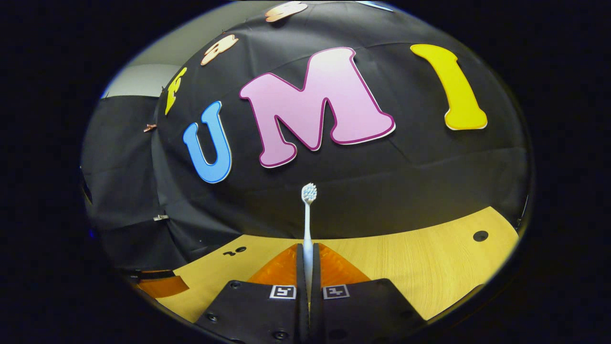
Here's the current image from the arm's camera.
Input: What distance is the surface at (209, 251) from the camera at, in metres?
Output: Approx. 0.669 metres
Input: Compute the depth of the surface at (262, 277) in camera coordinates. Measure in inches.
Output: Approx. 3.0 inches
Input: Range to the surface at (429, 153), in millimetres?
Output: Approx. 282 millimetres
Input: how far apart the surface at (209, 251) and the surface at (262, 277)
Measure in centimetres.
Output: Approx. 91.5 centimetres
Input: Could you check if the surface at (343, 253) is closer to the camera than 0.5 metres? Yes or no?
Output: Yes
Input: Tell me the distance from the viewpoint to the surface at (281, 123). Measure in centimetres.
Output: Approx. 37.8 centimetres
